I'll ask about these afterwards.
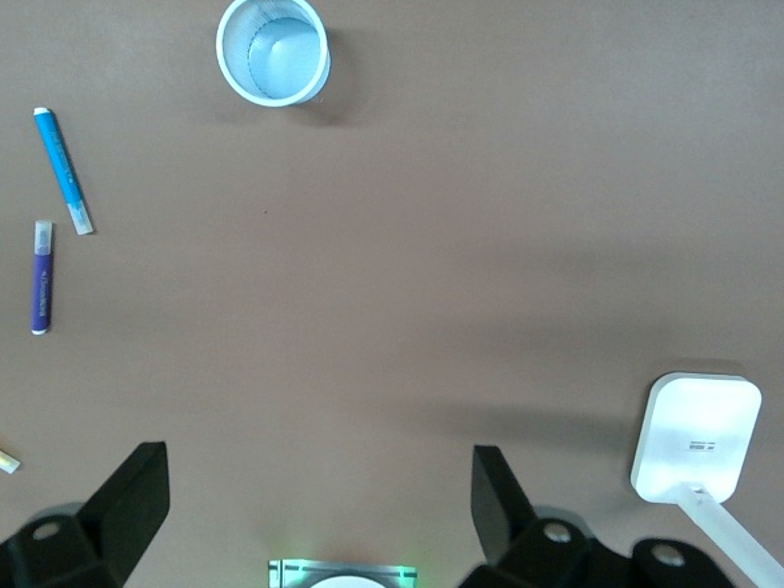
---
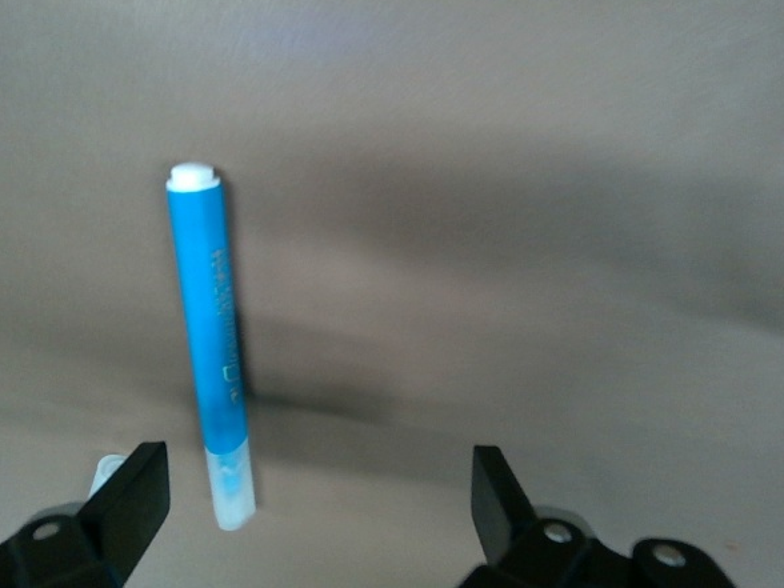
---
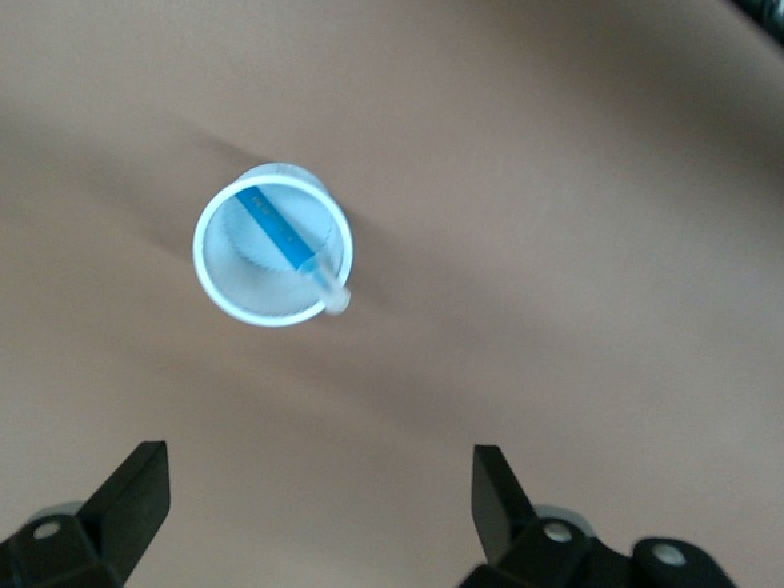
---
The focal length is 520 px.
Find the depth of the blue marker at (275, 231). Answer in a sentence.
The blue marker at (275, 231) sits about 35.4 centimeters away.
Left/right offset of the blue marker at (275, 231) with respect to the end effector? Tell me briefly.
Best guess: 4.6 centimeters to the left.
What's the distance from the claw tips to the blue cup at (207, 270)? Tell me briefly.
Estimated at 16.1 centimeters.
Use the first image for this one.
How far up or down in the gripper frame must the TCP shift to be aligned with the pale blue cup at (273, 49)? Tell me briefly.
Should be 23.3 centimeters up.
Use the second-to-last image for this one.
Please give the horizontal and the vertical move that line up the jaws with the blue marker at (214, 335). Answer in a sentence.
3.5 centimeters to the left and 4.0 centimeters up should do it.
